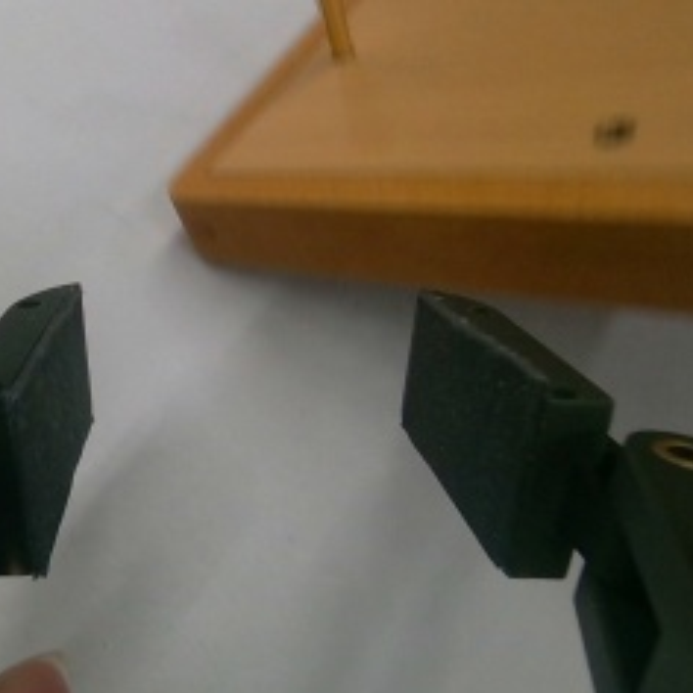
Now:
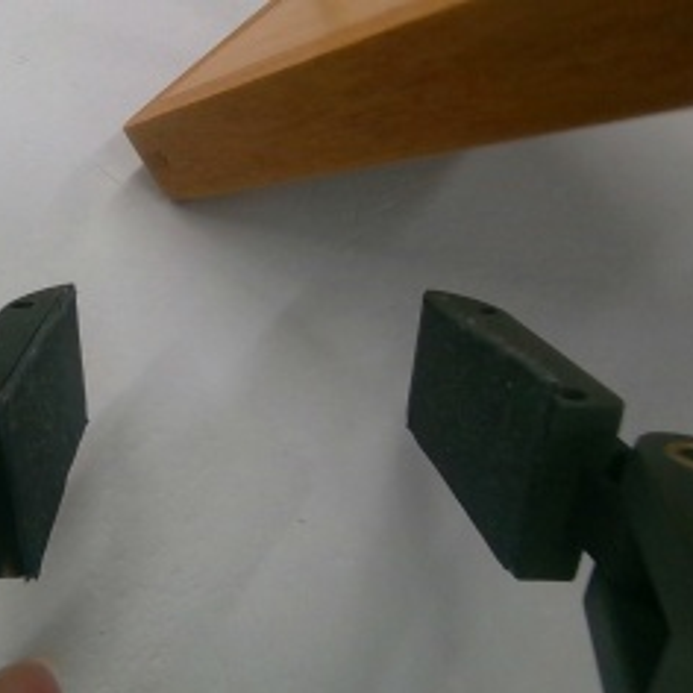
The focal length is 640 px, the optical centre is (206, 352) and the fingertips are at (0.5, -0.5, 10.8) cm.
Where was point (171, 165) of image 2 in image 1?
[217, 236]
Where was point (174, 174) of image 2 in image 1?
[217, 241]
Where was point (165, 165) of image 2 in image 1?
[210, 235]
